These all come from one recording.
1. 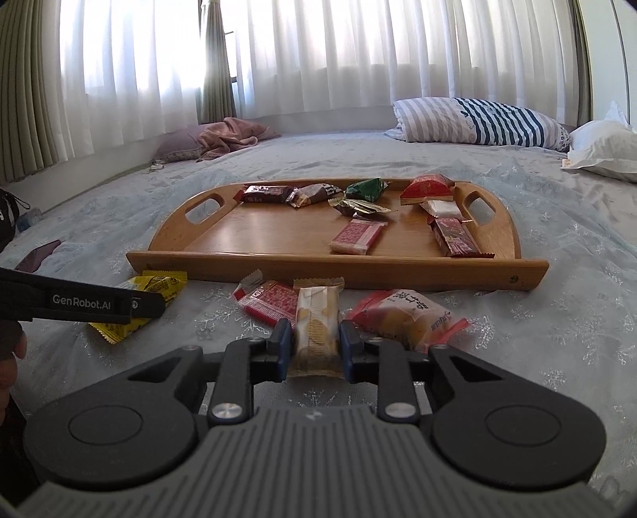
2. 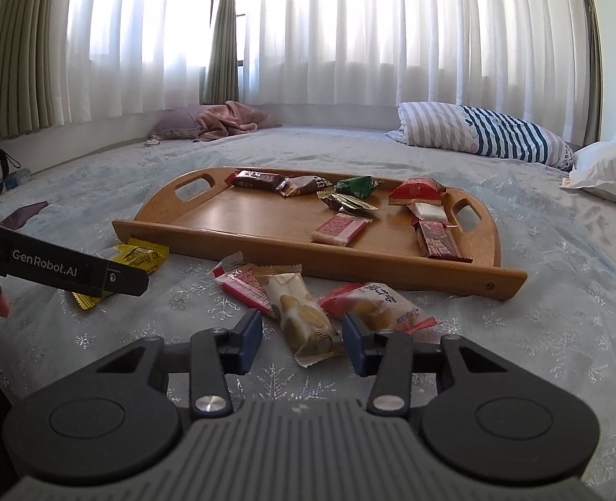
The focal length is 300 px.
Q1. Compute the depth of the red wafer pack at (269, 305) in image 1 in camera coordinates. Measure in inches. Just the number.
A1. 7.7

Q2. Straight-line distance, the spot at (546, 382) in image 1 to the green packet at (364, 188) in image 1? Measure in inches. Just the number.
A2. 12.1

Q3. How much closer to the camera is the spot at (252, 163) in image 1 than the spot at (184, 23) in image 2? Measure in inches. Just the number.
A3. 15.2

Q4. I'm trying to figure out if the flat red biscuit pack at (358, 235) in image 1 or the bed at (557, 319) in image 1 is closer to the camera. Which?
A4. bed

